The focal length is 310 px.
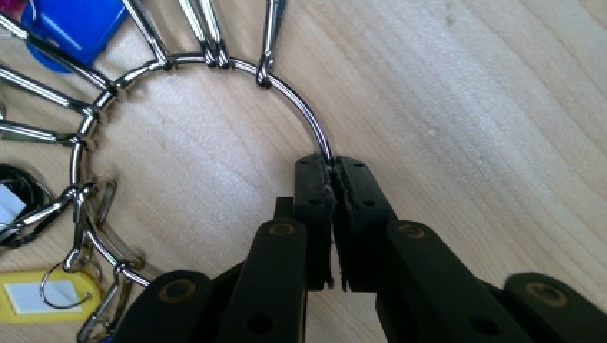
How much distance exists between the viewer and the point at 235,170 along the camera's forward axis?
112 millimetres

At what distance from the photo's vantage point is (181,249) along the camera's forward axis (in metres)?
0.12

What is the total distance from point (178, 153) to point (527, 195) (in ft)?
0.42

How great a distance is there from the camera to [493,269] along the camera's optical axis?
4.76 inches

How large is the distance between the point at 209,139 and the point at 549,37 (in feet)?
0.39

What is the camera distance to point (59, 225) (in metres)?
0.11

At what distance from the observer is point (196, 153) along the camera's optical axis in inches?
4.35

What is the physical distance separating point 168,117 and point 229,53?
0.03m

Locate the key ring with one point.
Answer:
(287, 89)

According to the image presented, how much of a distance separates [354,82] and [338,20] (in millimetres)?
20

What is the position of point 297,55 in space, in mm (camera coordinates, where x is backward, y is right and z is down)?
(-103, -2, -39)

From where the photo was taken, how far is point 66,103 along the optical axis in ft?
0.33

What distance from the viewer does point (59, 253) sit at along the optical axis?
0.382 ft

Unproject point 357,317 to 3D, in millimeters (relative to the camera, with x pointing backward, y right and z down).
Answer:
(-127, 22, 60)

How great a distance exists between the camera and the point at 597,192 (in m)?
0.11
